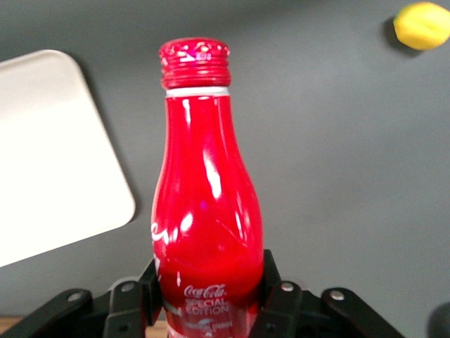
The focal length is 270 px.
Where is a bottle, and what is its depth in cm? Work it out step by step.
Location: (207, 222)
Edge pixels: (155, 191), (252, 186)
Apparent size = sqrt((252 - 155)^2 + (191 - 186)^2) = 97 px
Physical size ≈ 4.1 cm
Depth = focal length * physical size / apparent size = 270 * 4.1 / 97 = 11.4 cm
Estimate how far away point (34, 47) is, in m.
0.360
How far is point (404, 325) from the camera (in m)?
0.510
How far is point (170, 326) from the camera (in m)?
0.122
